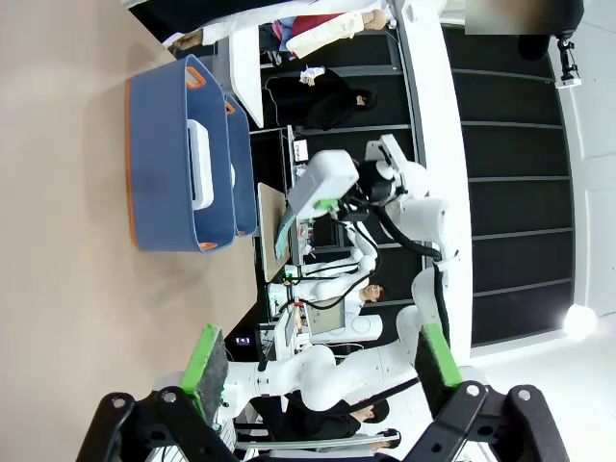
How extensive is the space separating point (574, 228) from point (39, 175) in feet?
17.830

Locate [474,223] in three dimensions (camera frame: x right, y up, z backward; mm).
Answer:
(2100, 330, -4226)

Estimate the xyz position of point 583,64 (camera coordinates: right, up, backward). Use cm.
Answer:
(340.8, 233.2, -298.5)

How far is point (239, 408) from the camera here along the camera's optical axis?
41.69 inches

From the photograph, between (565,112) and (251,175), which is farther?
(565,112)

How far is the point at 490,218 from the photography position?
4182 mm

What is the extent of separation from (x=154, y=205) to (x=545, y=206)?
4.967 meters

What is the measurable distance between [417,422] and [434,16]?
5.230m

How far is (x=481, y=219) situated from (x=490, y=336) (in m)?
1.622

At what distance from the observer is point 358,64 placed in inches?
180.21

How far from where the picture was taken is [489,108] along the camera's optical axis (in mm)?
4022

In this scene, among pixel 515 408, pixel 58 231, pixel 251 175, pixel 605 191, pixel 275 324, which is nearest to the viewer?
pixel 515 408

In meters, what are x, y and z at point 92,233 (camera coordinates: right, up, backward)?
(-0.255, 0.018, -0.343)

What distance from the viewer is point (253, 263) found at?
1203mm

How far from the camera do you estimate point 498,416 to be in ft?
0.288

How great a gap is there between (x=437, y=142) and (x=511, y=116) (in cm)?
117.6

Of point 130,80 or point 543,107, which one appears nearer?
point 130,80

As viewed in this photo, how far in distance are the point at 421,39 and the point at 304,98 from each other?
235.1 cm

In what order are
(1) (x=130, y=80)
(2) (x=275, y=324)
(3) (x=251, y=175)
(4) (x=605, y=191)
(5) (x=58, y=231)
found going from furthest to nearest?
(4) (x=605, y=191), (2) (x=275, y=324), (3) (x=251, y=175), (1) (x=130, y=80), (5) (x=58, y=231)

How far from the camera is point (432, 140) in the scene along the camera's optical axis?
13.820 ft

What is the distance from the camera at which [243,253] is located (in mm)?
1091

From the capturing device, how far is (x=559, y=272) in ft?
13.379

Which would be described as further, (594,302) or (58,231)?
(594,302)
